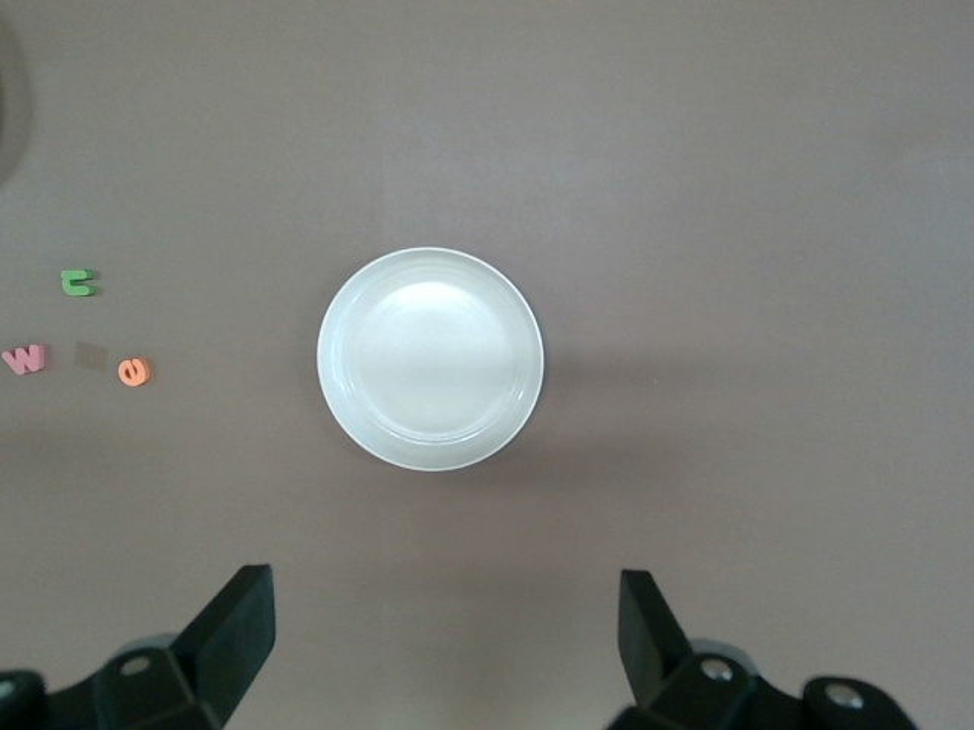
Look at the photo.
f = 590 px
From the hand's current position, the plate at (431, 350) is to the left.
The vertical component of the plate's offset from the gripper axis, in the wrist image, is 3.2 centimetres up.
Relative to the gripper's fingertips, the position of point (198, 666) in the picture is lower.
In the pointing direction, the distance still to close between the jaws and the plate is 37.4 centimetres.
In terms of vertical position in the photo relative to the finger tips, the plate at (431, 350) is further up.
